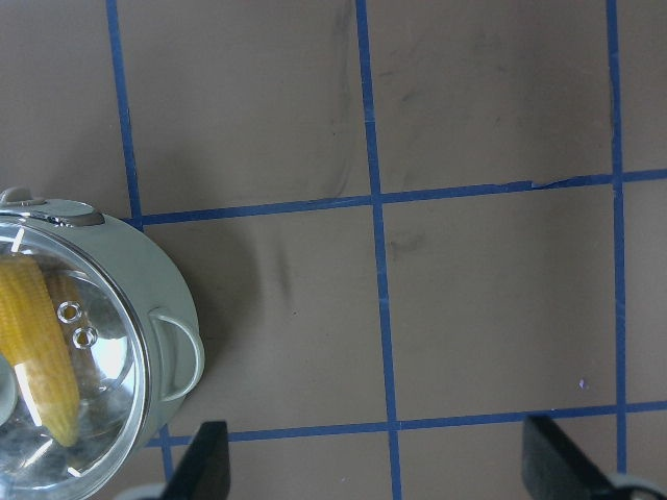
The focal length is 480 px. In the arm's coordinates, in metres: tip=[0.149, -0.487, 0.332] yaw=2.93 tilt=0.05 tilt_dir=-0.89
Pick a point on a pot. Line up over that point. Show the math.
Pot: pixel (157, 282)
Going straight down, the gripper lands at: (361, 286)
Gap right in the image ≈ -0.168 m
Gap up in the image ≈ 0.019 m
Image right, in the arm's axes = (cos(yaw), sin(yaw)) = (cos(2.93), sin(2.93)) = (-0.978, 0.210)
Image up, in the arm's axes = (-sin(yaw), cos(yaw)) = (-0.210, -0.978)
Move = gap right · image right + gap up · image up = -0.168 · (-0.978, 0.210) + 0.019 · (-0.210, -0.978) = (0.160, -0.054) m
Goal = tip + move = (0.149, -0.487) + (0.160, -0.054) = (0.309, -0.541) m
Length of the move = √(0.160² + (-0.054)²) = 0.169 m
Lined up to begin with (within 0.02 m)? 0.169 ≥ 0.02, so no
